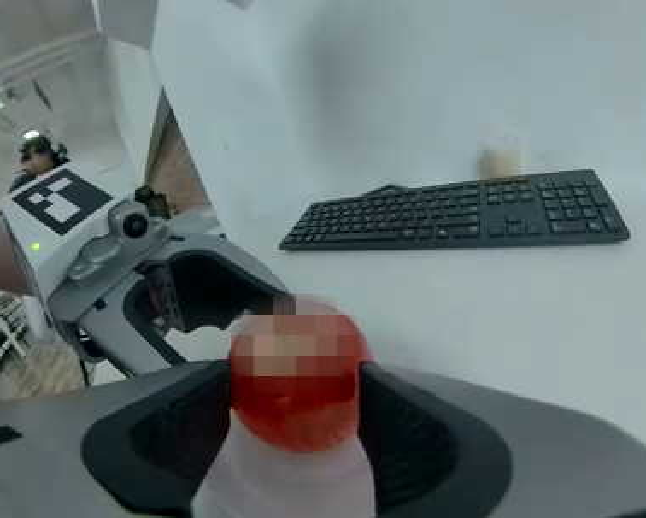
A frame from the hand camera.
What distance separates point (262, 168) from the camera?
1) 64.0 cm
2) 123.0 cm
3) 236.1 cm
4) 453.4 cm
1
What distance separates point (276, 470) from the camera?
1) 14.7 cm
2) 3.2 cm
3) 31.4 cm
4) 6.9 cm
1
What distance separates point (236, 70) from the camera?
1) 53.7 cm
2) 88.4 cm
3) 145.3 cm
1
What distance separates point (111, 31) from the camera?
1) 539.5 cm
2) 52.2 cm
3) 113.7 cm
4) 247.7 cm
2
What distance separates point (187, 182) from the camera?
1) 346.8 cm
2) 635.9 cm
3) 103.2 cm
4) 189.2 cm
4
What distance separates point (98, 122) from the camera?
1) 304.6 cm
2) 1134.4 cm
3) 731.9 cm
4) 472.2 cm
1
